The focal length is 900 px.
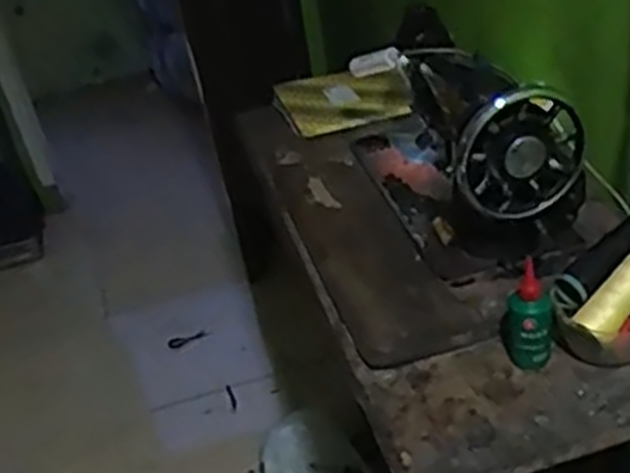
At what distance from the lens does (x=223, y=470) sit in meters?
1.757

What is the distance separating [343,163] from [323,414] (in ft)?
1.912

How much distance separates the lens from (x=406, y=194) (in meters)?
1.146

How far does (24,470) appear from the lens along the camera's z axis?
183.3 centimetres

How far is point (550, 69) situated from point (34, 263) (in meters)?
1.734

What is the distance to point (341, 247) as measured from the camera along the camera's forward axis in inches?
42.77

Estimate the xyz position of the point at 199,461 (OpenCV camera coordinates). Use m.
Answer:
(-0.234, 0.459, 1.841)

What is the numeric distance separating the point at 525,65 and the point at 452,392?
0.579m

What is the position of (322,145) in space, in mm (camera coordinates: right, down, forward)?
(12, -123, 1257)

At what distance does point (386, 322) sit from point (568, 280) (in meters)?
0.198

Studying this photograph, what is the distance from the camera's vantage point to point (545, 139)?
0.880 meters

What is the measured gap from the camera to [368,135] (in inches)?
49.54

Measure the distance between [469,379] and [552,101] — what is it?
0.940 feet

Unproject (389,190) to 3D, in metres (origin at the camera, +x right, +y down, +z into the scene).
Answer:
(0.096, -0.058, 1.150)

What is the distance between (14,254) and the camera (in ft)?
8.373

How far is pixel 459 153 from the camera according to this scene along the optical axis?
871 mm

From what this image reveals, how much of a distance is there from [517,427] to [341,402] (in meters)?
0.834

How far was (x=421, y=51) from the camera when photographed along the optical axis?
3.517 feet

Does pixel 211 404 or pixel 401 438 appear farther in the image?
pixel 211 404
